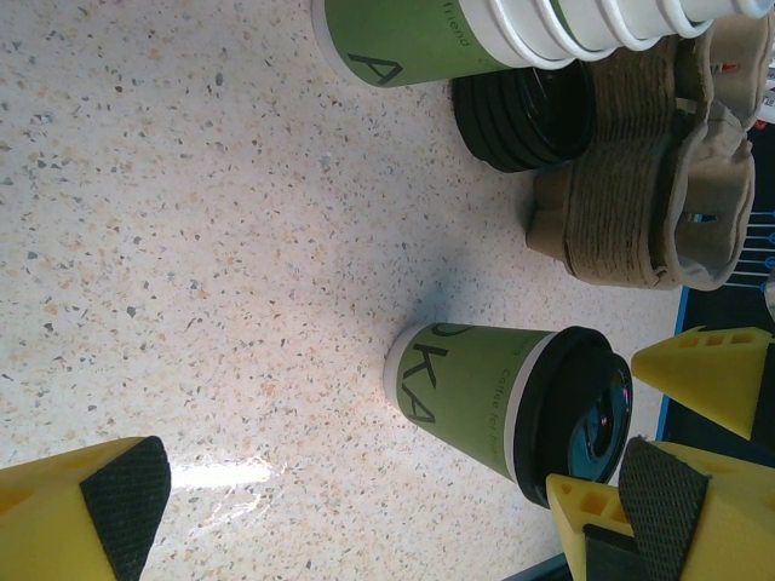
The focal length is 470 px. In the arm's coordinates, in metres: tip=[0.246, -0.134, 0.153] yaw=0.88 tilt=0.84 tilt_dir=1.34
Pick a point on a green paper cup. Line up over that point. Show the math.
Green paper cup: at (534, 402)
Spot straight below the gripper: (151, 340)
Error right in the picture: about 0.122 m
Error up in the picture: about -0.029 m
Picture right, in the arm's axes = (cos(yaw), sin(yaw)) = (cos(0.88), sin(0.88)) = (0.637, 0.771)
Picture up, in the arm's axes = (-sin(yaw), cos(yaw)) = (-0.771, 0.637)
Move = error right * picture right + error up * picture up = 0.122 * (0.637, 0.771) + (-0.029) * (-0.771, 0.637) = (0.100, 0.076) m
Target = tip + move = (0.246, -0.134) + (0.100, 0.076) = (0.346, -0.058) m
Distance to move = sqrt(0.100^2 + 0.076^2) = 0.126 m
Already lined up (within 0.02 m)? 0.126 >= 0.02, so no
